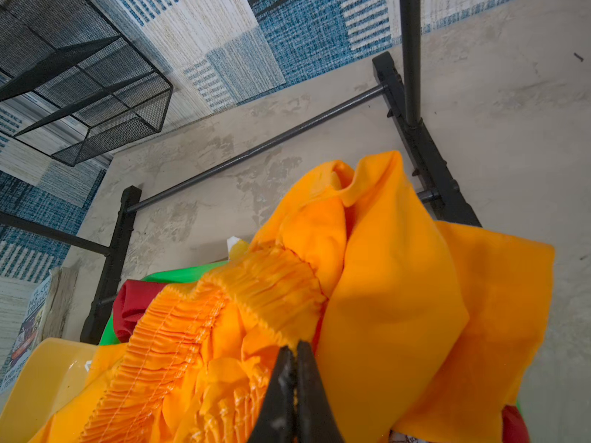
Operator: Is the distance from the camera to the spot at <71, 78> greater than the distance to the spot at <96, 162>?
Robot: no
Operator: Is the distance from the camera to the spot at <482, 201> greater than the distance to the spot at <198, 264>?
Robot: no
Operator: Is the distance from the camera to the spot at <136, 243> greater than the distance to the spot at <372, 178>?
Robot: yes
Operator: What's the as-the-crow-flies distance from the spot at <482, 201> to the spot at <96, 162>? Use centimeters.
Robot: 94.7 cm
